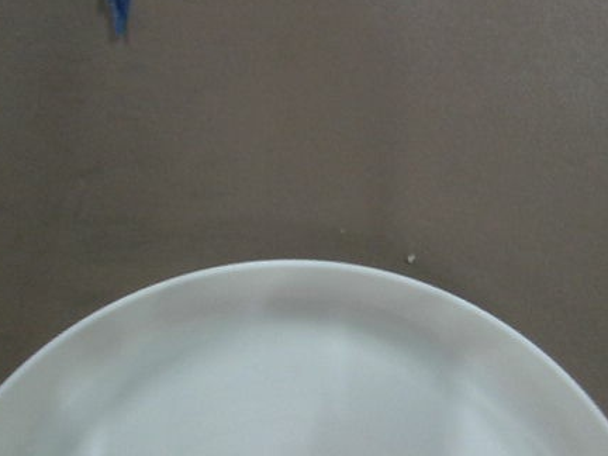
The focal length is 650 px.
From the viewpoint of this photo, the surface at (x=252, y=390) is 167mm away.
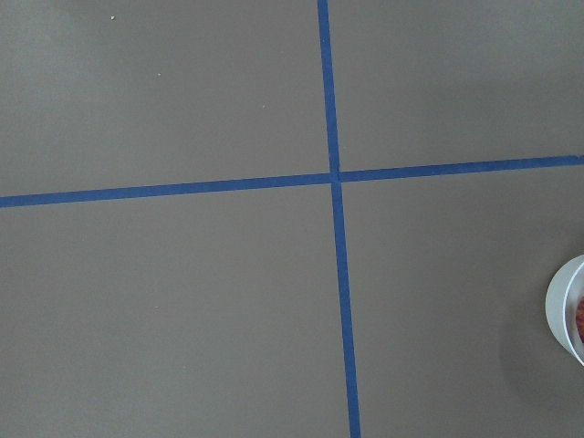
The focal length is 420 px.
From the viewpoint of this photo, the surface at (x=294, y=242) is 399mm away.
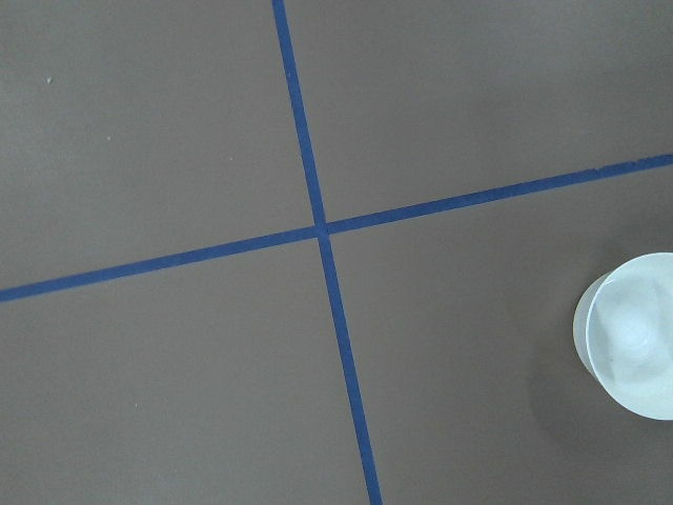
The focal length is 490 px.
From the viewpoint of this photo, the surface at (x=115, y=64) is 413mm away.
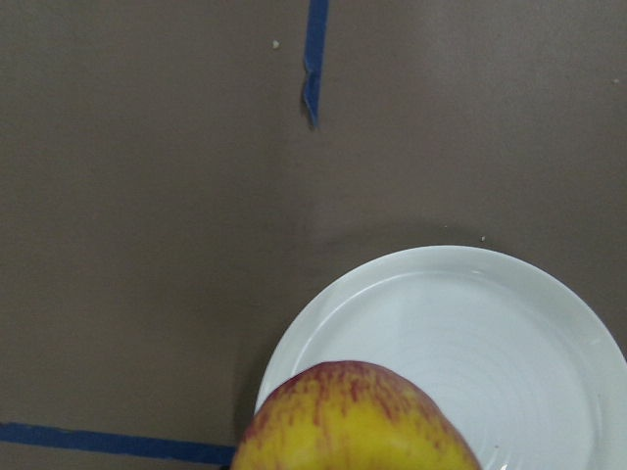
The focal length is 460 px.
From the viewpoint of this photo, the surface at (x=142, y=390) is 228mm away.
